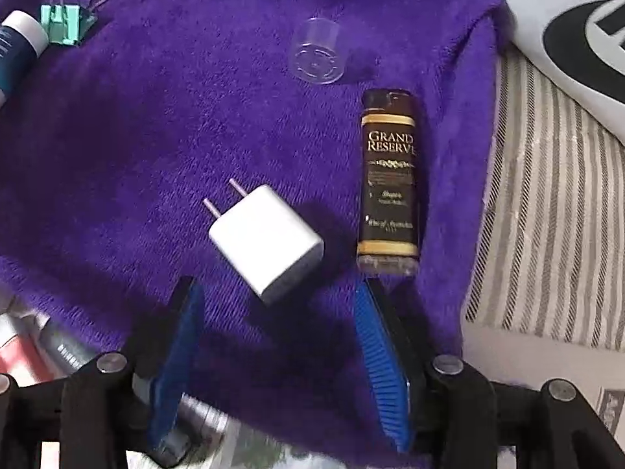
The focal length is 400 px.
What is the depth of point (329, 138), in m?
0.169
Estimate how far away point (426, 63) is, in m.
0.173
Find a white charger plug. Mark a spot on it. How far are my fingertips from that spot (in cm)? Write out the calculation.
Where the fingertips would meet: at (283, 296), depth: about 12.9 cm
White charger plug: at (259, 235), depth: about 12.7 cm
Forward = object depth - fingertip depth = 12.7 - 12.9 = -0.2 cm
Right of the fingertips: about -0.8 cm
Down from the fingertips: about -2.1 cm
Distance = sqrt(forward^2 + right^2 + down^2) = sqrt((-0.2)^2 + (-0.8)^2 + (-2.1)^2) = 2.3 cm
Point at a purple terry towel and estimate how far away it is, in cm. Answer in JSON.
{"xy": [75, 200], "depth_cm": 17.0}
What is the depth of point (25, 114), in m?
0.200
